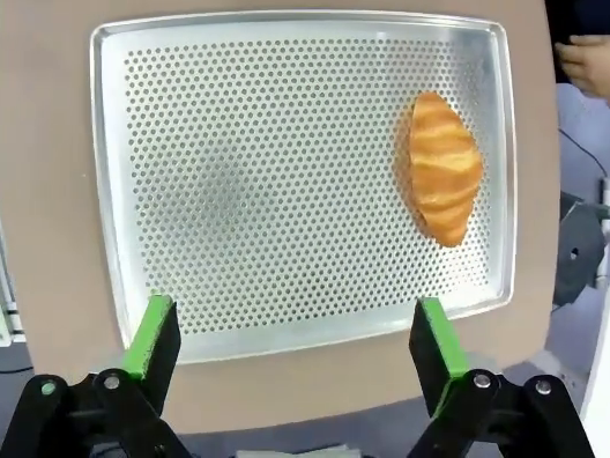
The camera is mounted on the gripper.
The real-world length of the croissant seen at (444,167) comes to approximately fourteen centimetres.
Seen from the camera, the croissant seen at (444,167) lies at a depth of thirty-five centimetres.
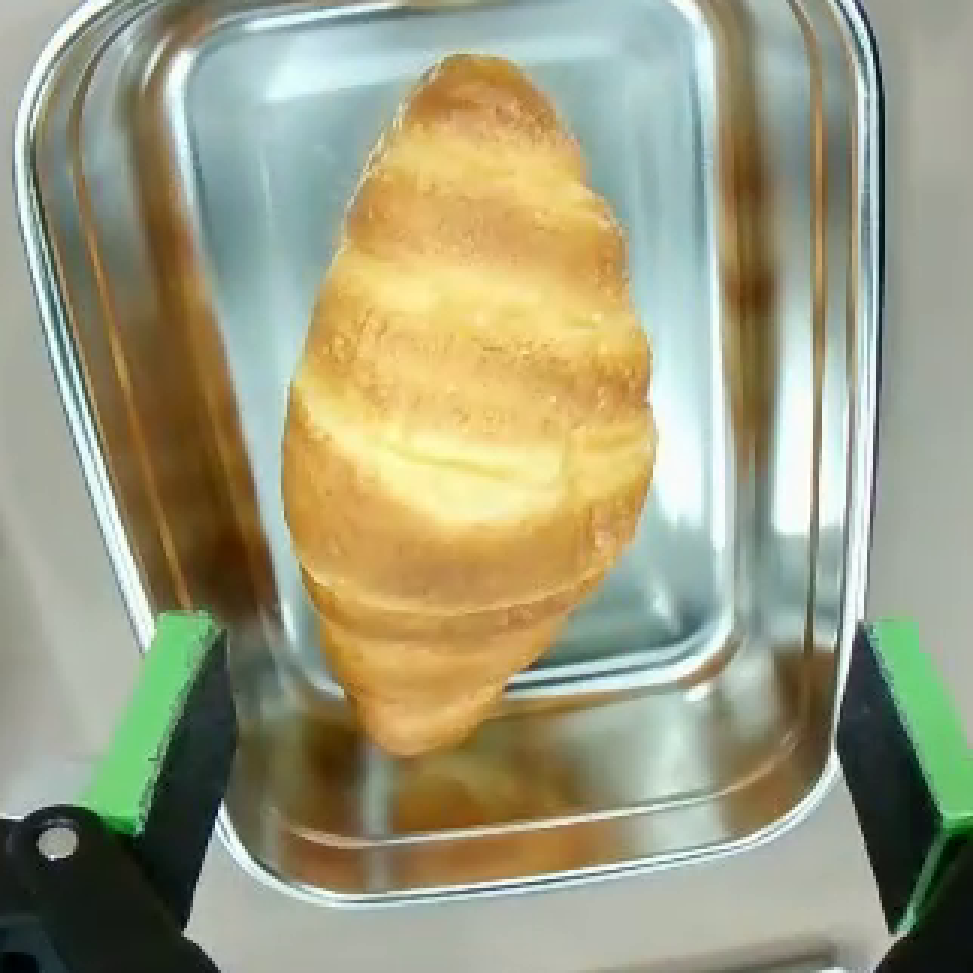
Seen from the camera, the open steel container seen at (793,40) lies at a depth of seventeen centimetres.
